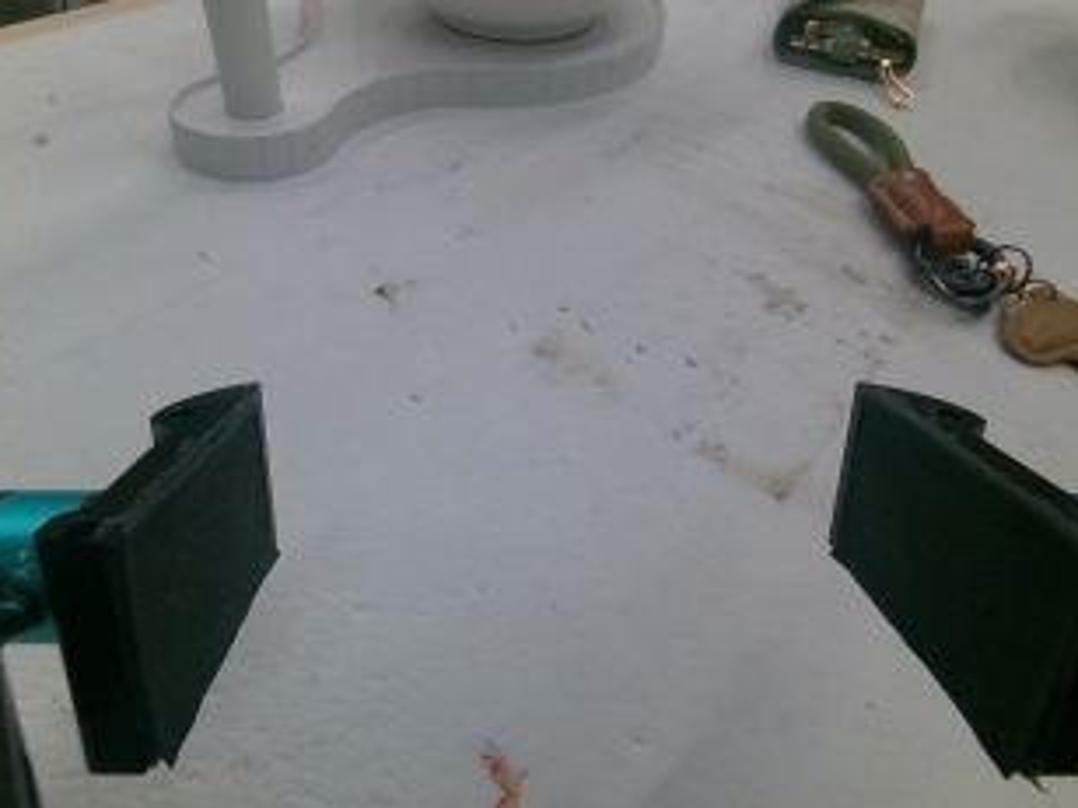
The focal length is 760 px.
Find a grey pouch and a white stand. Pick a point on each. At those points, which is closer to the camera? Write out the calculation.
Grey pouch: pixel (838, 47), depth ≈ 33.7 cm
White stand: pixel (390, 64), depth ≈ 29.7 cm
Compare the depths: 29.7 < 33.7
Answer: white stand
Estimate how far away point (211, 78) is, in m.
0.280
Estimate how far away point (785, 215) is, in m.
0.259
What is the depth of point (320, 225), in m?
0.242
